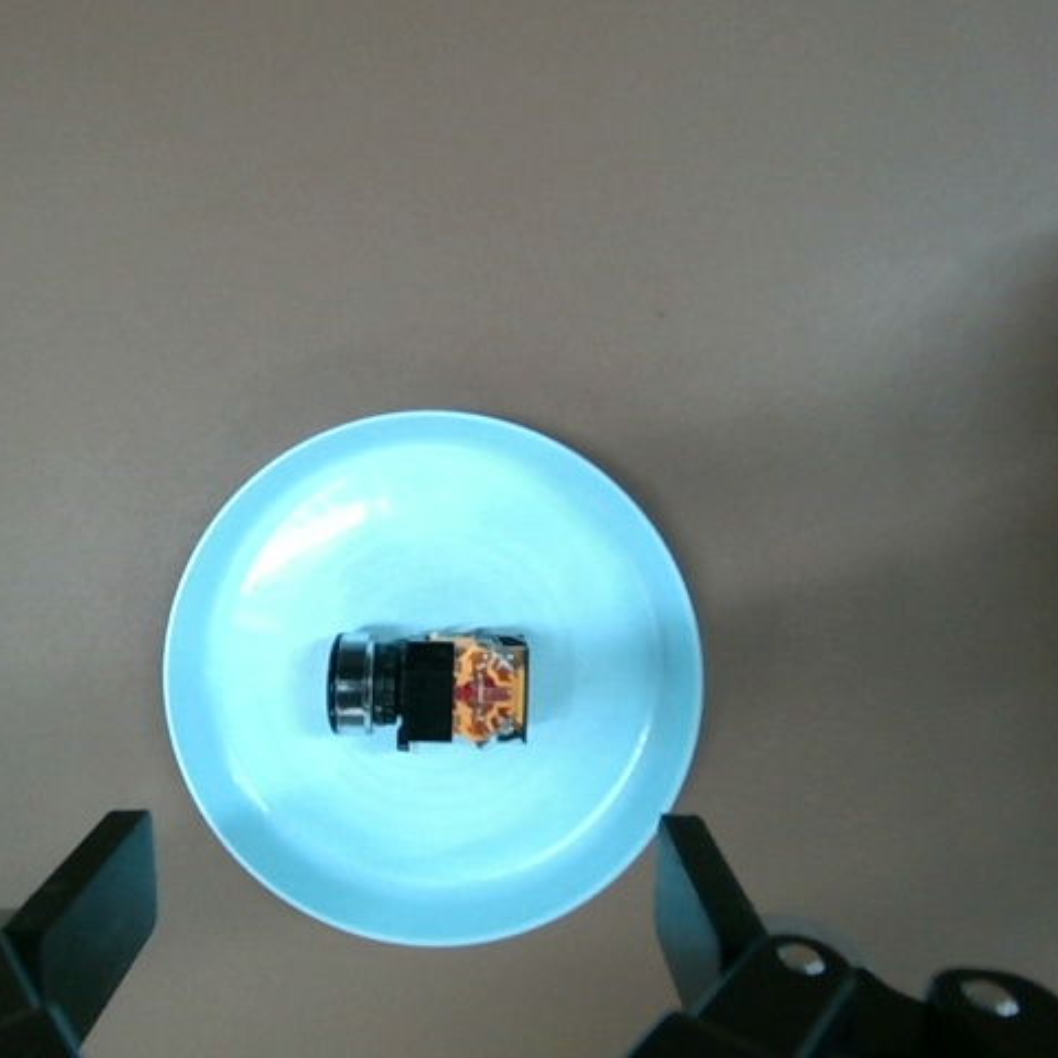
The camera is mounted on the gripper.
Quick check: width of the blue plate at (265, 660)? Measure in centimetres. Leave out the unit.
18.6
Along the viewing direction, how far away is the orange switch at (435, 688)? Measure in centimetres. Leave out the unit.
27.9
